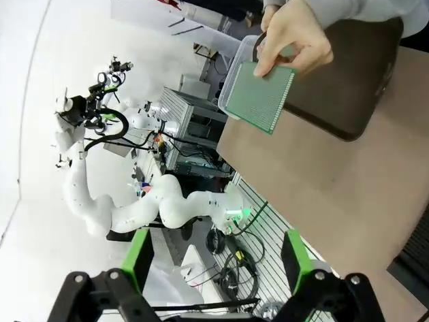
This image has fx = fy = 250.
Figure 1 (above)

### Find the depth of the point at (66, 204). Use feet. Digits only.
10.5

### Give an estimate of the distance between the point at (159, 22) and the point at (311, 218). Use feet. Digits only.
6.5

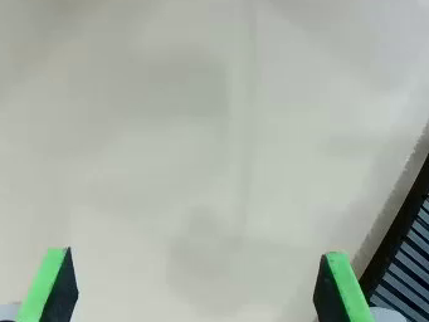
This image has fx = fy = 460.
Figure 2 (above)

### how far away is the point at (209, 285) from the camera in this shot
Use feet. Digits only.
0.9

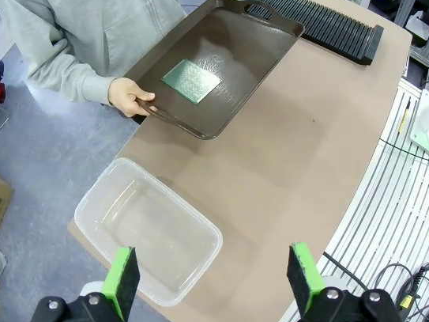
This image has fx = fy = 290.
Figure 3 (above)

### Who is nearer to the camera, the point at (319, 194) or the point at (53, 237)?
point at (319, 194)

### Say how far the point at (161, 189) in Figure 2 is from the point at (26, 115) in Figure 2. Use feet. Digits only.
0.3

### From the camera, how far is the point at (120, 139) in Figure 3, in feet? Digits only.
5.8

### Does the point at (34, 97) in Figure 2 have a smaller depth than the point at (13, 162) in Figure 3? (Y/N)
Y

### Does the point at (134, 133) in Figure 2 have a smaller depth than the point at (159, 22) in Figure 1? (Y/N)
Y

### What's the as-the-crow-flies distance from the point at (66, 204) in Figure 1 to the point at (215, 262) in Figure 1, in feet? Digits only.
9.8

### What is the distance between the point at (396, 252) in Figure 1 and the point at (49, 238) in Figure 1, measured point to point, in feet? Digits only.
10.8

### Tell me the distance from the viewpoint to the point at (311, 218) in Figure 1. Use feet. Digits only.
2.1

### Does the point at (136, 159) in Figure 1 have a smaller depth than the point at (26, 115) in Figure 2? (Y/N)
N

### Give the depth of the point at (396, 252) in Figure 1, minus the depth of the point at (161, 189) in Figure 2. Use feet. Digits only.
0.5

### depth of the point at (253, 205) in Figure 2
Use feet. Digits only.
0.9

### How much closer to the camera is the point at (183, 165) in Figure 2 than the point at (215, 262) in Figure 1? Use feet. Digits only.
3.3

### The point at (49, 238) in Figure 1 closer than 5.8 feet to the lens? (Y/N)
N

